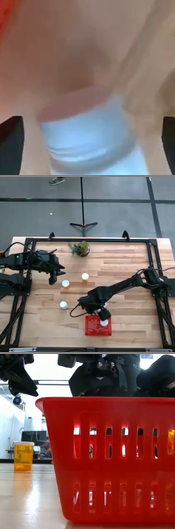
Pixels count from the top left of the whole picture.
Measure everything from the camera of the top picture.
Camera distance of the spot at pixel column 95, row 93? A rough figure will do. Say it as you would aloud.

twelve centimetres

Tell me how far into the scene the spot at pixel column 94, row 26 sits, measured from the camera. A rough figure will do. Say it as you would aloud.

twelve centimetres

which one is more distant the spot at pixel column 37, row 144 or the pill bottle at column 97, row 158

the spot at pixel column 37, row 144

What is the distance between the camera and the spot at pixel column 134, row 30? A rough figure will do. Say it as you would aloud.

twelve centimetres

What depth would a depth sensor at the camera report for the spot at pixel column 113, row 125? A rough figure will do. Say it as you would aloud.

ten centimetres

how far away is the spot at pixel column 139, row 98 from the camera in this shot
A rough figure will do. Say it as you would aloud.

thirteen centimetres

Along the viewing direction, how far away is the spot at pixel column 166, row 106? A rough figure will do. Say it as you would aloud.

thirteen centimetres

